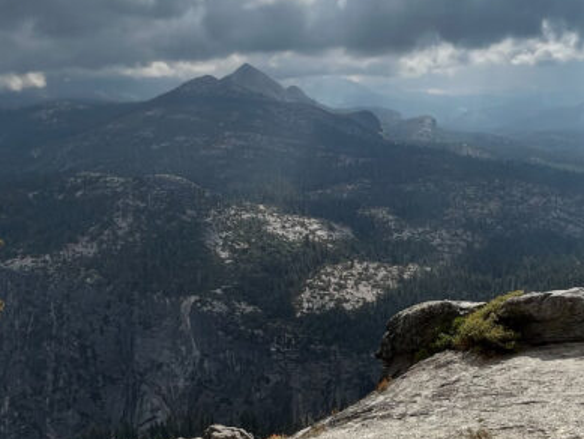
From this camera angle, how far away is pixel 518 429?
1454 cm

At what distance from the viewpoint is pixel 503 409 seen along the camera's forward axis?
653 inches

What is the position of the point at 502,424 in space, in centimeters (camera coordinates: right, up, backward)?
(588, -566, -1523)

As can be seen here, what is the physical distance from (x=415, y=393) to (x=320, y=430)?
3826mm

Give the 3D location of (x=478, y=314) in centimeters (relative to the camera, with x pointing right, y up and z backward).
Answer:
(859, -436, -2513)

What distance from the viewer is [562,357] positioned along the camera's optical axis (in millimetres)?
20870

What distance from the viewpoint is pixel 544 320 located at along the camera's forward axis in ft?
75.8

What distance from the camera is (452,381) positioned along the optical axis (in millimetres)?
21122

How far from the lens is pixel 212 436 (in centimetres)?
3235

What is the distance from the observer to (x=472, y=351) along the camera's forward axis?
23.9 meters

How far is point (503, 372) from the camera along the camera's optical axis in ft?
66.7

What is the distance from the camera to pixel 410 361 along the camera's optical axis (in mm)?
28307

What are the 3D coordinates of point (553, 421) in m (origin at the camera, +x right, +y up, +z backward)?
(7.02, -5.38, -14.55)
